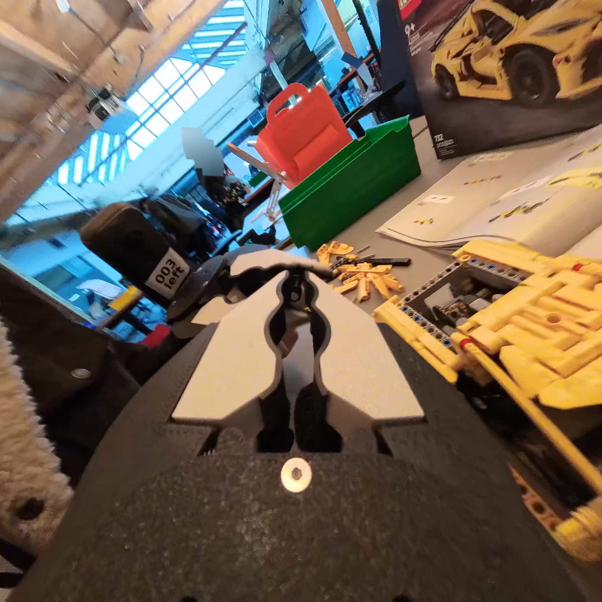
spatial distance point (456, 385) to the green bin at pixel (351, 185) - 415 mm.
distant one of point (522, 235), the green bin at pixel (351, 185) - The green bin at pixel (351, 185).
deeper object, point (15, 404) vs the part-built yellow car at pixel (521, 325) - Point (15, 404).
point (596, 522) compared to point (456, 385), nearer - Point (596, 522).
